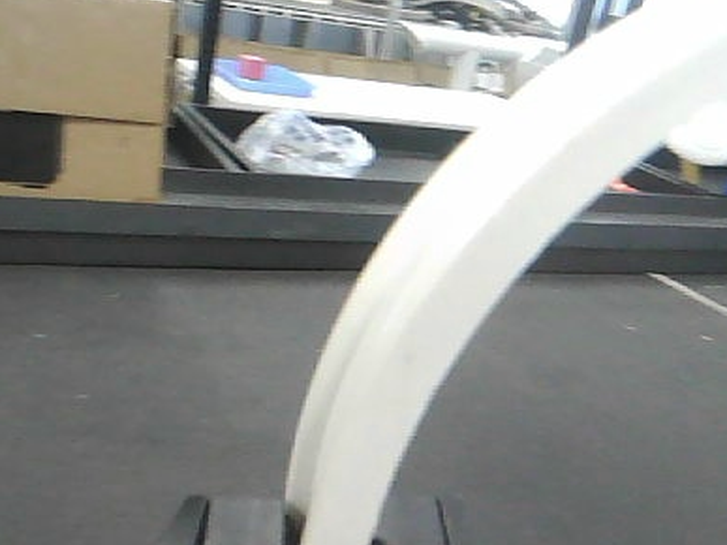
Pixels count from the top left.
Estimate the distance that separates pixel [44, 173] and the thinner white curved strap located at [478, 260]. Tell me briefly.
approx 0.971 m

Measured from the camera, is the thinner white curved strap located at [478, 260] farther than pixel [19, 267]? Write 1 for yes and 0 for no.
0

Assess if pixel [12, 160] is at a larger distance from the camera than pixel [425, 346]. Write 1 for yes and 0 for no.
1

